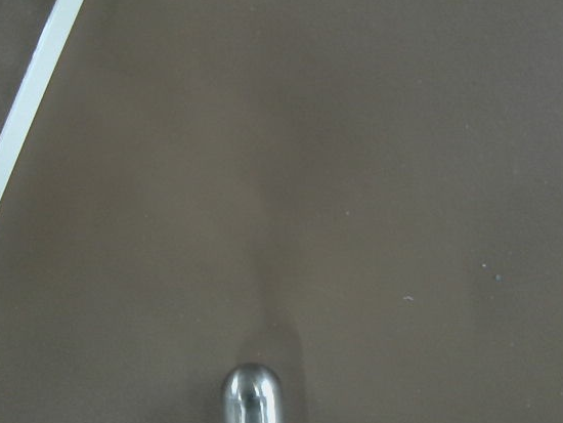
Point (307, 210) lies at roughly 7 in from the camera.
The distance from the camera to point (520, 152) is 7 in.
From the lens, point (357, 88) is about 7 in away.
In camera coordinates, point (433, 156) has a depth of 7 in.
The actual distance between point (371, 88) and point (209, 302) is close to 4 in.
By my estimate, point (0, 311) is 8 in from the camera.
The distance between the lens and point (371, 88) is 7 in.
